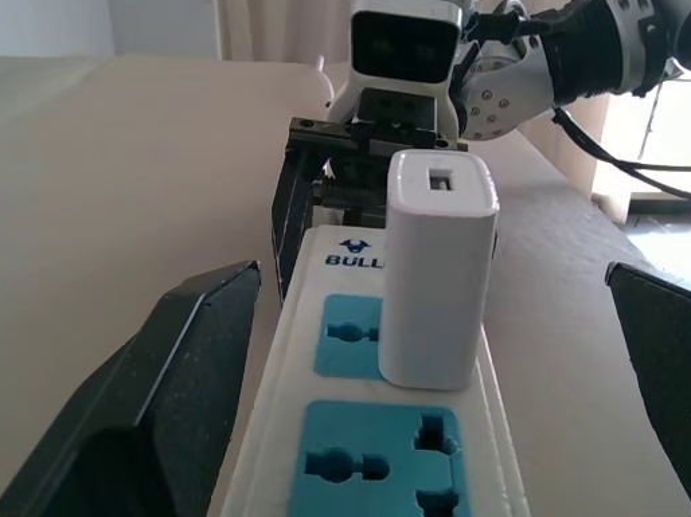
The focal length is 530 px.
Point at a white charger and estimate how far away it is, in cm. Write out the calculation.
Location: (432, 352)
Opposite edges: (432, 389), (445, 151)
Size in the image = √((445 - 432)² + (389 - 151)²) = 238 px
Real size ≈ 5.2 cm
Depth = focal length × real size / size in the image = 530 × 5.2 / 238 = 11.6 cm
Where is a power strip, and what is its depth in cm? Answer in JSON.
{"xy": [343, 462], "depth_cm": 9.6}
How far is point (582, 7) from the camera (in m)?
0.291
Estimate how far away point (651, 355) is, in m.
0.088
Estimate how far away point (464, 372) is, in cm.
10.9
